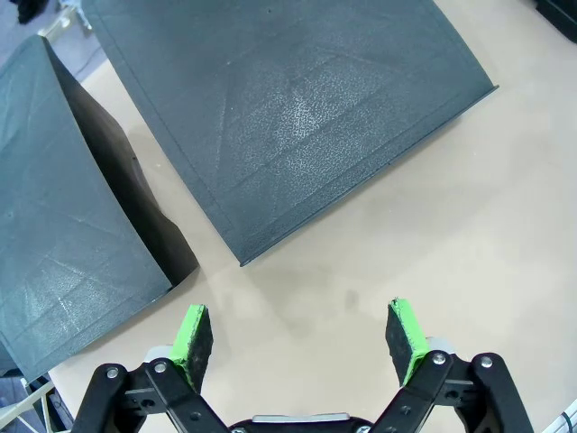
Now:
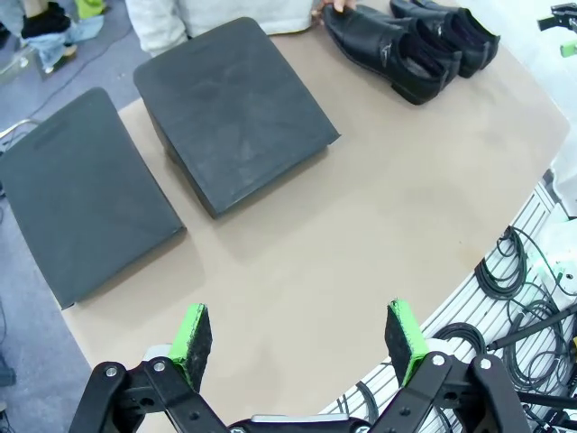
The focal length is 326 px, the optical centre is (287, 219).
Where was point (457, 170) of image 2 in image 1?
out of view
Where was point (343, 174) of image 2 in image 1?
[490, 161]
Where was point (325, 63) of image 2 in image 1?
out of view
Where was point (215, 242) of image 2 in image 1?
[250, 291]
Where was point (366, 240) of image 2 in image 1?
[520, 291]
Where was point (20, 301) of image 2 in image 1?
hidden
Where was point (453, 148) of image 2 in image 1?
out of view
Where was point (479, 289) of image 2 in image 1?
out of view
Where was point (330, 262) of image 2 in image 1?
[457, 333]
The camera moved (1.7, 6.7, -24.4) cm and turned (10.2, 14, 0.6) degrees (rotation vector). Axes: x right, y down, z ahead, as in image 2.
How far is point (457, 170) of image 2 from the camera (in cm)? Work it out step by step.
In image 1: out of view, so can't triangulate
Estimated depth ≈ 54.2 cm
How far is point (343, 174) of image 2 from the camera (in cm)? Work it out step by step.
In image 1: (490, 161)
Lens distortion: too large to triangulate
Estimated depth ≈ 51.8 cm
